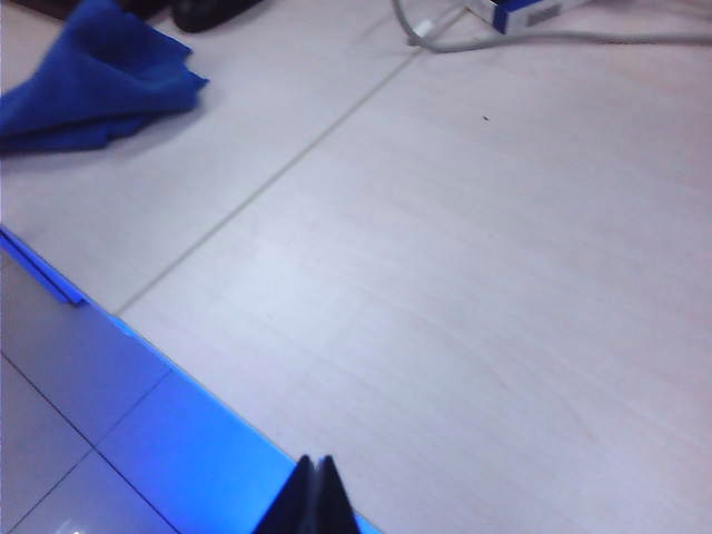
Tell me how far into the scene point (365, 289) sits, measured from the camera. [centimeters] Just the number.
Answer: 31.6
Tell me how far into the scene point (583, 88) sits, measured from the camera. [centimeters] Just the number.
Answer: 42.2
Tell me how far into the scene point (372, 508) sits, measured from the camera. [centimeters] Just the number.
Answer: 24.0
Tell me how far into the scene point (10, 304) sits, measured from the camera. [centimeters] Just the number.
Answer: 128.1
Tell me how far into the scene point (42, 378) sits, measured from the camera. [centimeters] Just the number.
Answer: 115.4
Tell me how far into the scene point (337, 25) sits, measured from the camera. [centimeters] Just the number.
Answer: 50.8
